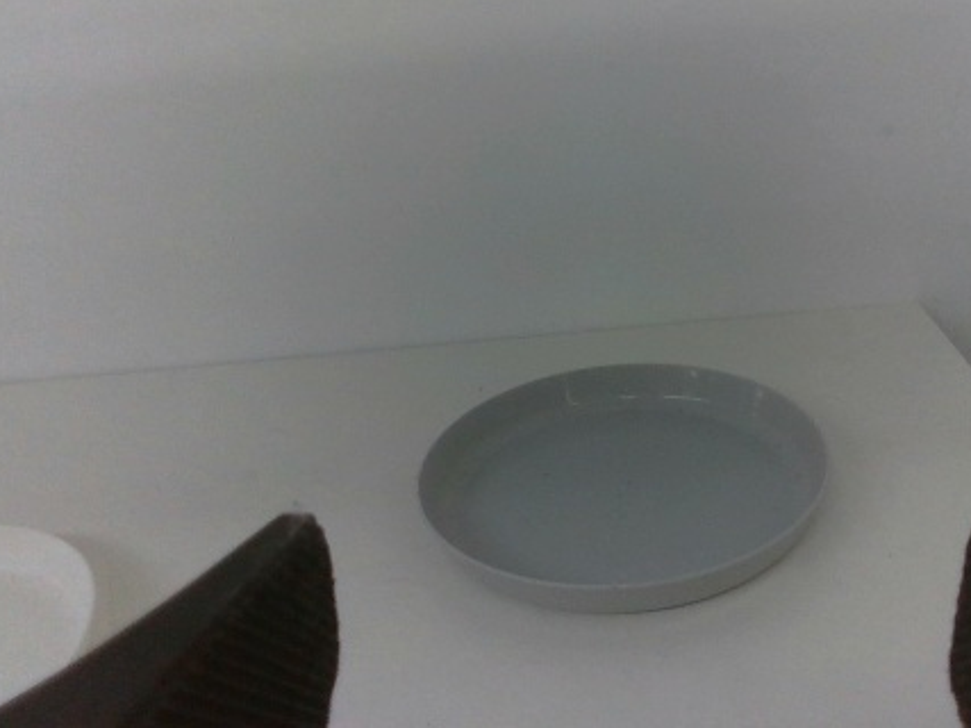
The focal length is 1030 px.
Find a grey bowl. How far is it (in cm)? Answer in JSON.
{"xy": [626, 476], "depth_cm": 49.3}
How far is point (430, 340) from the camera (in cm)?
66.3
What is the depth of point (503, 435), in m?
0.52
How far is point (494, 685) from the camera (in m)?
0.38
